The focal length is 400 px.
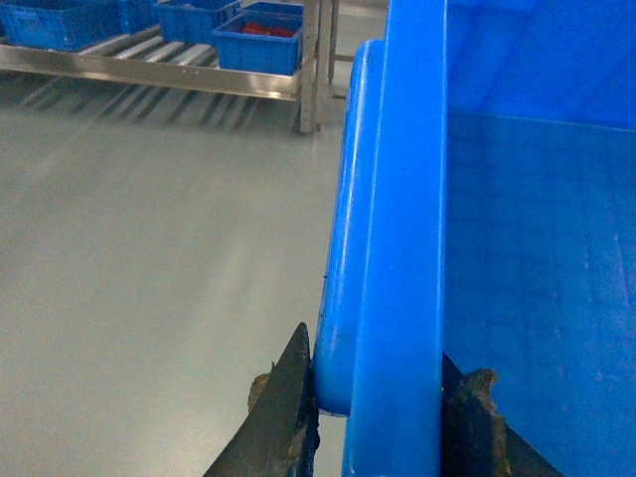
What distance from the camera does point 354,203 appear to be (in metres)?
0.083

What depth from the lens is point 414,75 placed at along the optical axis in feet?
0.297

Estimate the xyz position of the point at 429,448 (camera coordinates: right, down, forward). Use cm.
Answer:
(1.7, 3.4, 6.6)

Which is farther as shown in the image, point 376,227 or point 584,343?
point 584,343

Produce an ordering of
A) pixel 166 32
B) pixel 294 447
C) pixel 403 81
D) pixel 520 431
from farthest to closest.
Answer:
pixel 166 32, pixel 520 431, pixel 403 81, pixel 294 447

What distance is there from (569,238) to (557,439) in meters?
0.120

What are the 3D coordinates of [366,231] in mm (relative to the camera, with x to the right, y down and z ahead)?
(8, -3, 80)

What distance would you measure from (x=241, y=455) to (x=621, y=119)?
0.325 m

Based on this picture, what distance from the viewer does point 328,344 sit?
0.078 m

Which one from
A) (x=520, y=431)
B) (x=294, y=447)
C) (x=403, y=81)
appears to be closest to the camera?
(x=294, y=447)

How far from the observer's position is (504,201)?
260mm

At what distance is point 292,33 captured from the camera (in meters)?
1.545

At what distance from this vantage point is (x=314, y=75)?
1.468 m

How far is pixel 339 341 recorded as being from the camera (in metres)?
0.077

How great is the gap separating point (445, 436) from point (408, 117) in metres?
0.064

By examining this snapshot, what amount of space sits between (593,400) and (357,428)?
0.214 meters

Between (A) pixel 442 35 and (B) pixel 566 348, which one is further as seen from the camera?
(B) pixel 566 348

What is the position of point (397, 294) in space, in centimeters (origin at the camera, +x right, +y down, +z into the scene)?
(1.3, 0.9, 7.4)

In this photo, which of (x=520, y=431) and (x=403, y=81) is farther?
(x=520, y=431)

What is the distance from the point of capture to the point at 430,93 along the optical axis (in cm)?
8.8

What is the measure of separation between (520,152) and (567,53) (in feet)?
0.210

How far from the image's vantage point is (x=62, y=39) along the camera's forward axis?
4.505ft
